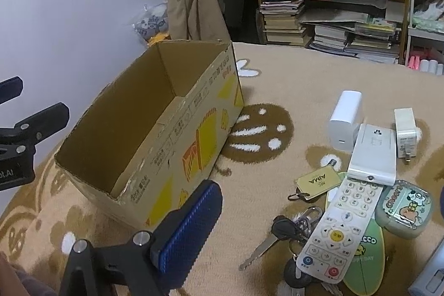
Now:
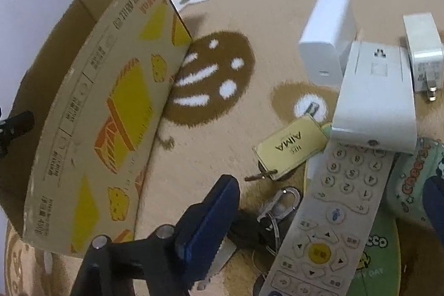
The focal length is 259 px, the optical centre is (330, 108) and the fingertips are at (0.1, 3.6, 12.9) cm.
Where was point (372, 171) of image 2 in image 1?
[369, 195]
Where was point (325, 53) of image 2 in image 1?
[344, 128]
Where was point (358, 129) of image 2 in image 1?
[363, 170]
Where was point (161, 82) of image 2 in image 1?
[224, 129]
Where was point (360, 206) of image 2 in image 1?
[361, 212]
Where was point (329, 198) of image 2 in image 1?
[343, 207]
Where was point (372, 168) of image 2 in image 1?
[369, 194]
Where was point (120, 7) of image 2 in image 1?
[214, 70]
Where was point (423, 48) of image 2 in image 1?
[404, 129]
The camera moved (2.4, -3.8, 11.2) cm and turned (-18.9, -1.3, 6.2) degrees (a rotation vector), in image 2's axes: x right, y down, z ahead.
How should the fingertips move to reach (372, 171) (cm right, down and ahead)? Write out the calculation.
In image 1: (369, 195)
Lens distortion: too large to triangulate
Estimated depth ≈ 14.8 cm
Right of the camera = (x − centre x) × depth ÷ focal length = (372 − 330) × 14.8 ÷ 259 = 2.4 cm
Down from the camera = (y − centre y) × depth ÷ focal length = (171 − 108) × 14.8 ÷ 259 = 3.6 cm
Offset = (right, down, depth) − fingertips = (2.4, 3.6, 14.8) − (0.1, 3.6, 12.9) = (2.3, 0.0, 1.9) cm
Between the fingers? no
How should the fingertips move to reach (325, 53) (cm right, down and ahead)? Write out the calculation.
In image 1: (344, 128)
Lens distortion: small
With the camera's turn undone = (344, 128) rotated by (18.9, 1.3, -6.2) degrees = (348, 39)
Disparity in x = 348 − 325 = 23 px
Pixels from centre = 348 − 330 = 18 px
Depth = (focal length × move right − pixels from centre × move ahead) ÷ disparity = (259 × 2.4 − 18 × 11.2) ÷ 23 = (621.6 − 201.6) ÷ 23 = 420 ÷ 23 = 18.3 cm
Right of the camera = (x − centre x) × depth ÷ focal length = (325 − 330) × 18.3 ÷ 259 = -0.4 cm
Down from the camera = (y − centre y) × depth ÷ focal length = (53 − 108) × 18.3 ÷ 259 = -3.9 cm
Offset = (right, down, depth) − fingertips = (-0.4, -3.9, 18.3) − (0.1, 3.6, 12.9) = (-0.5, -7.5, 5.4) cm
Between the fingers? no
